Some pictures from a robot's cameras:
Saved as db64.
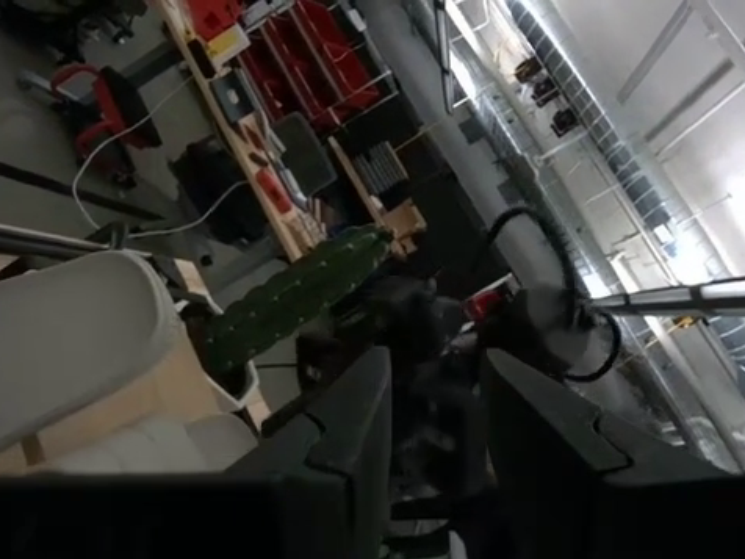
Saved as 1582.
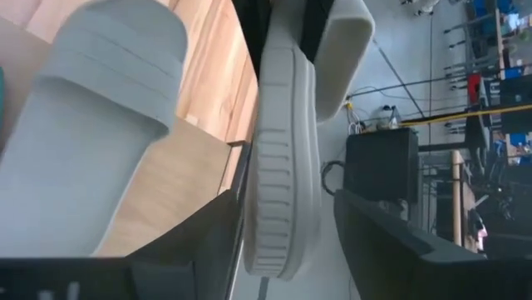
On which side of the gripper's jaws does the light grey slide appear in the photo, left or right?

left

